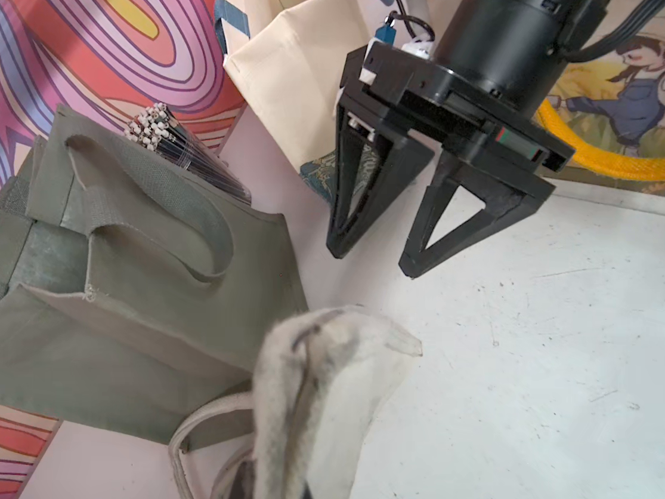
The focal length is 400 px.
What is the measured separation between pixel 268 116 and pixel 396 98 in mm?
225

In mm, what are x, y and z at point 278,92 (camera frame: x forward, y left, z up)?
(373, 53, 136)

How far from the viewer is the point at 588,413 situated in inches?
14.25

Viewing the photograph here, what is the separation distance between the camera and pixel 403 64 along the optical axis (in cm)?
18.8

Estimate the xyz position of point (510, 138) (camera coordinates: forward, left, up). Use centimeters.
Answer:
(18.7, -7.3, 4.4)

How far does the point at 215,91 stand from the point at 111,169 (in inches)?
15.48

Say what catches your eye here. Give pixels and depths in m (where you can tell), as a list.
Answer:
- canvas bag (309, 377)
- grey-green tote (111, 303): 0.267 m

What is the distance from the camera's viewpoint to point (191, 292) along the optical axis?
1.200 ft

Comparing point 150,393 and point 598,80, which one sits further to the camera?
point 150,393

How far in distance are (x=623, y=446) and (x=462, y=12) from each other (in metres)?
0.33

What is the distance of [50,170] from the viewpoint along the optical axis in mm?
315

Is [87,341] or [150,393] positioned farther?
[150,393]

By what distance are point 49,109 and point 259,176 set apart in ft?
0.99

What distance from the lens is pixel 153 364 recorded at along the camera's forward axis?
0.37m

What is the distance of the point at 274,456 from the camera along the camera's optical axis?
0.241 ft

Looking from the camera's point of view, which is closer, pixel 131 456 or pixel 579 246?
pixel 579 246

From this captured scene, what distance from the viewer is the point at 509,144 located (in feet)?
0.62

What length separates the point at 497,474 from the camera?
0.36 m
